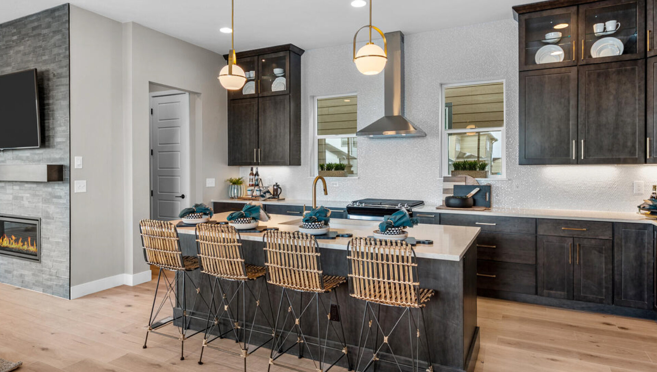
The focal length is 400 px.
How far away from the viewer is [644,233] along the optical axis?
353 centimetres

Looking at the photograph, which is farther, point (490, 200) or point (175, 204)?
point (175, 204)

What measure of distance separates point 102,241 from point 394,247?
361 centimetres

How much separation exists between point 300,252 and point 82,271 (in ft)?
9.92

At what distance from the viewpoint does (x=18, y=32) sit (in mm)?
4527

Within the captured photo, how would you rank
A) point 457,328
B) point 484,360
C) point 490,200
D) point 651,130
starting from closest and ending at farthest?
point 457,328, point 484,360, point 651,130, point 490,200

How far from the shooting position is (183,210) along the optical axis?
10.4 feet

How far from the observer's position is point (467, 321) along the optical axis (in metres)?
2.52

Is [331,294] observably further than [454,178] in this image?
No

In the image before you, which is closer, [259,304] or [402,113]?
[259,304]

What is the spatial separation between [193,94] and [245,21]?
4.81 ft

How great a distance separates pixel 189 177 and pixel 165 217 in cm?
78

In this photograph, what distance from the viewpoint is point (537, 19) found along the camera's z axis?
13.6ft

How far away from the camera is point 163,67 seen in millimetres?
4922

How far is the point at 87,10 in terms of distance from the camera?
420 cm

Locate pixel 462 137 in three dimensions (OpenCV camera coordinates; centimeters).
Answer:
(161, -59, 488)

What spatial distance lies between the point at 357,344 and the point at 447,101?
3.32 metres

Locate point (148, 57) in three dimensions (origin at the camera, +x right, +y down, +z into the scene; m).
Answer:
(-2.10, -1.50, 4.73)

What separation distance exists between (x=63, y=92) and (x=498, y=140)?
185 inches

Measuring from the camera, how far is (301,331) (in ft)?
9.18

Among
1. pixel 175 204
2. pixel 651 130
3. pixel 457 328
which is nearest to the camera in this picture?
pixel 457 328

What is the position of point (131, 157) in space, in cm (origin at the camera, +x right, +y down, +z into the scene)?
(-221, -32, 453)

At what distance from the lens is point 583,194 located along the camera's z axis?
4.23m
